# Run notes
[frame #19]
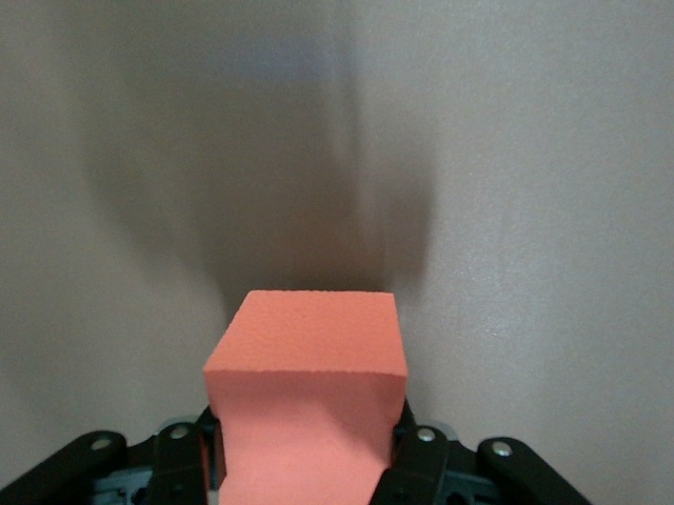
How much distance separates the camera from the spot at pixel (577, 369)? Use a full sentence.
The estimated depth of the spot at pixel (577, 369) from the camera is 7.1 in.
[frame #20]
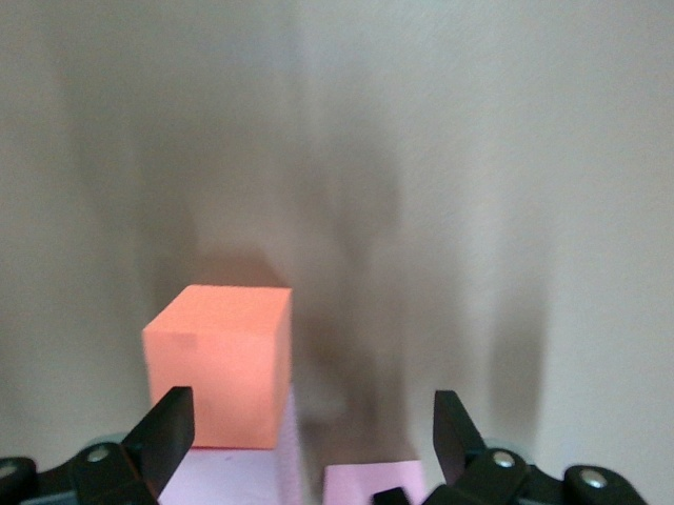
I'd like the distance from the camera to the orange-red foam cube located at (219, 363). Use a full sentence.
The z-distance from the camera to the orange-red foam cube located at (219, 363) is 7.2 in.
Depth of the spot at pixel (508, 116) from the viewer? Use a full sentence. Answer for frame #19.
The camera sees the spot at pixel (508, 116) at a depth of 5.9 in.
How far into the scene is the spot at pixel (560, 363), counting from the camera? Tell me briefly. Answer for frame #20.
The spot at pixel (560, 363) sits 9.7 in from the camera.
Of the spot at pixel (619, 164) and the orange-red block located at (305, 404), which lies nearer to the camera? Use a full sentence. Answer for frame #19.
For the spot at pixel (619, 164) versus the orange-red block located at (305, 404), closer to the camera is the orange-red block located at (305, 404).
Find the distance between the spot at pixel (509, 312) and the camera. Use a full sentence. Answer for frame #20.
Measured from the camera, the spot at pixel (509, 312) is 9.3 in away.
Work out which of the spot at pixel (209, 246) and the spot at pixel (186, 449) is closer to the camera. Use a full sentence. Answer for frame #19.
When the spot at pixel (209, 246) and the spot at pixel (186, 449) are compared by distance to the camera, the closer is the spot at pixel (186, 449).
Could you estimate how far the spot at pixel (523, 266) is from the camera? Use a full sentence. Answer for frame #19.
The spot at pixel (523, 266) is at a depth of 6.6 in.
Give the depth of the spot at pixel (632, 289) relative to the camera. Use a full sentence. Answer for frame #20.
The estimated depth of the spot at pixel (632, 289) from the camera is 9.1 in.
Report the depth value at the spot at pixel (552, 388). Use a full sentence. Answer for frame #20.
The depth at the spot at pixel (552, 388) is 9.9 in.
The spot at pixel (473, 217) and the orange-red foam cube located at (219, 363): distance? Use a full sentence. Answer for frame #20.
The estimated distance from the orange-red foam cube located at (219, 363) to the spot at pixel (473, 217) is 5.8 in.
